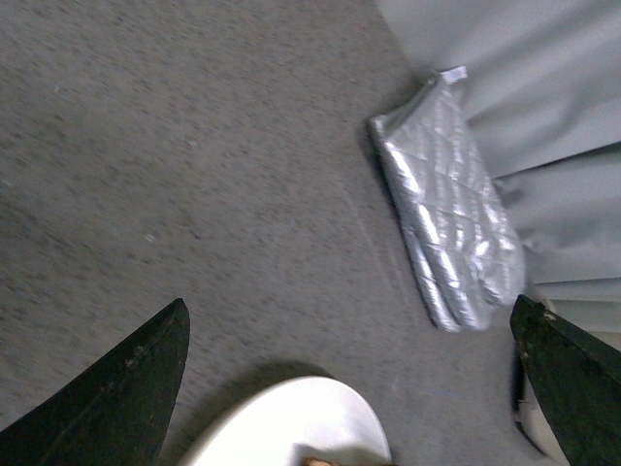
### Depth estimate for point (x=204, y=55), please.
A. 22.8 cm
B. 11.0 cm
A

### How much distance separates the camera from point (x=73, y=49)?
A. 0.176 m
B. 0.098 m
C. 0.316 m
A

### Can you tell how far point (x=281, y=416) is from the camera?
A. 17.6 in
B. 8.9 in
B

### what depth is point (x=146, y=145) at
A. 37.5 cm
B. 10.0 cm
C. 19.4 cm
C

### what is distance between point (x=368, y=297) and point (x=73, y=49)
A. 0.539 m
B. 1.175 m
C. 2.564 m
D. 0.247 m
D

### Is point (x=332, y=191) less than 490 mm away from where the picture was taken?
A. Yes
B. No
A

